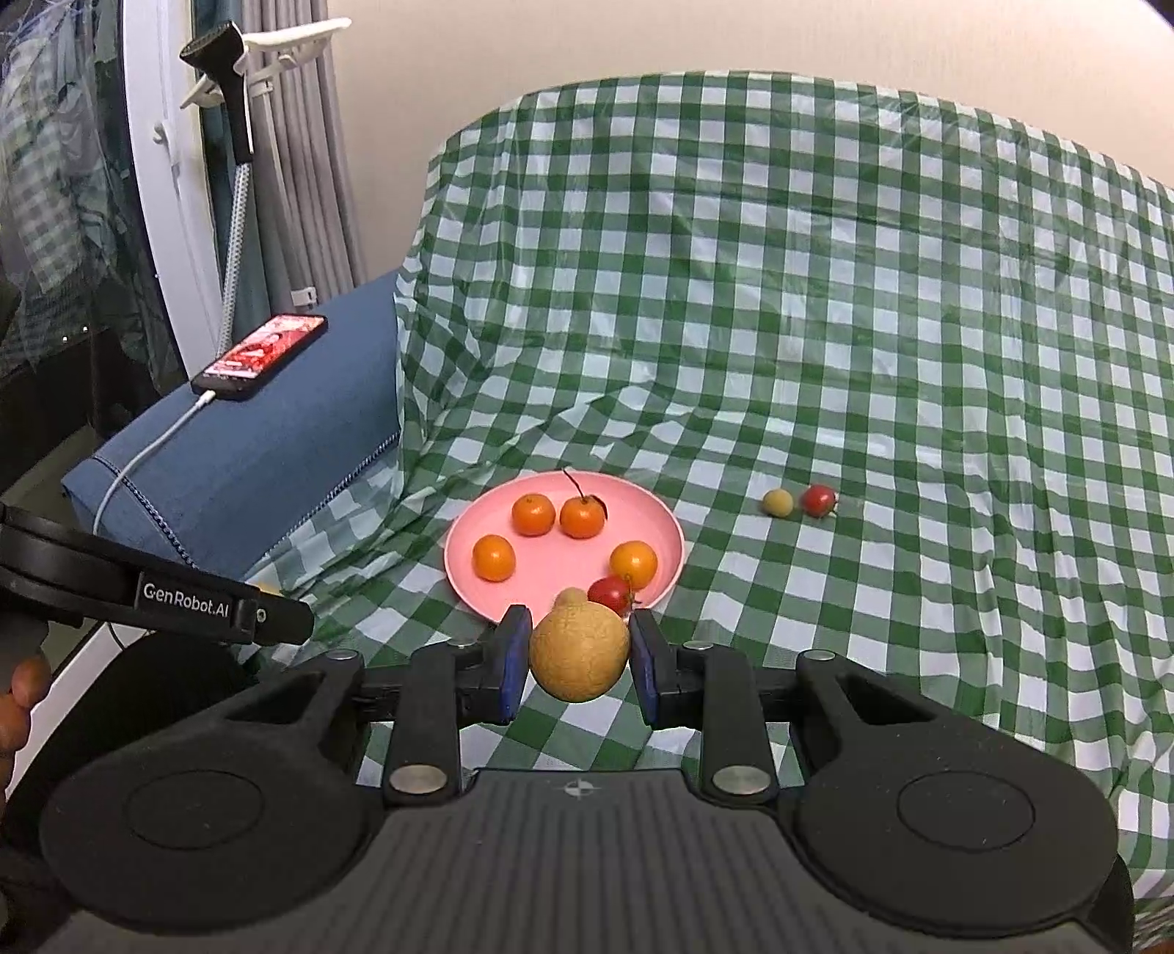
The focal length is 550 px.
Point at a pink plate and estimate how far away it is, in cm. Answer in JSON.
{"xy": [552, 561], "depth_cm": 46.1}
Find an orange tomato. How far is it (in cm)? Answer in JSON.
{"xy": [495, 561], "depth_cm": 43.2}
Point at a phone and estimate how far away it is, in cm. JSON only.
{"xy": [234, 376], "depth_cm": 42.1}
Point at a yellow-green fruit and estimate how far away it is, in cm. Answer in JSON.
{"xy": [580, 641], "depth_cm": 12.4}
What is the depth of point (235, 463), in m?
0.386
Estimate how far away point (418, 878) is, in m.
0.041
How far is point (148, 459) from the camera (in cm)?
33.7
